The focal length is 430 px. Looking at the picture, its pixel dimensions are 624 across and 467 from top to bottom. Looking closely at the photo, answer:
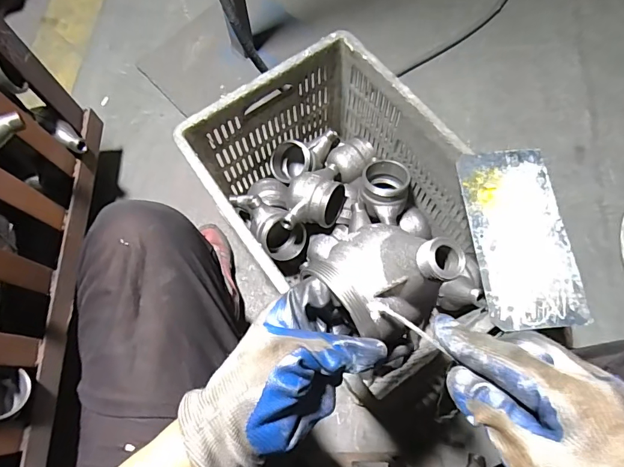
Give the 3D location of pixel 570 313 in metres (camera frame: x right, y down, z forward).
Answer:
(0.307, 0.095, 0.505)

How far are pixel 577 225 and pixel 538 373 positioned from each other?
75.7 centimetres

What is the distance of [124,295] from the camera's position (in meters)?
0.338

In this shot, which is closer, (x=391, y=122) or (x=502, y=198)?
(x=502, y=198)

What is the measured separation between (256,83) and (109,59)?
521mm

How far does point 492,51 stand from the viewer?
96.8cm

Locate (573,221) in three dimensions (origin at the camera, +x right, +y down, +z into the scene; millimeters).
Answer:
(524, -24, 854)

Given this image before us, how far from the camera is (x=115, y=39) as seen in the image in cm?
95.8

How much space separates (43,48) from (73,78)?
0.114 meters

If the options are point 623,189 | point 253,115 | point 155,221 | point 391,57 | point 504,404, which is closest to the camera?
point 504,404

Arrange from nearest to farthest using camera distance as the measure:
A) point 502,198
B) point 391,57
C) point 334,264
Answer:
point 334,264 < point 502,198 < point 391,57

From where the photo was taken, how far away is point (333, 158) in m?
0.789

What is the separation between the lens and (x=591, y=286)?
0.812 meters

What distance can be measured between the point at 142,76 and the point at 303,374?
883mm

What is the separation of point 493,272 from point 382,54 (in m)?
0.633

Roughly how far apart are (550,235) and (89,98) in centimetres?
92.1

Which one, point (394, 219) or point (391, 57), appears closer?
point (394, 219)

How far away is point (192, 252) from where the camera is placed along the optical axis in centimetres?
38.5

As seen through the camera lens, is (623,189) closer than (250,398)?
No

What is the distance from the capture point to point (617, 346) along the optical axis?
0.475m

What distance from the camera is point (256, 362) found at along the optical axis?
0.847 ft

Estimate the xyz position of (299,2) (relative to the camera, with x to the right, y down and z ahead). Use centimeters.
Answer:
(-3.1, -54.8, 100.7)

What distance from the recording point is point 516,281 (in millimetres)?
516
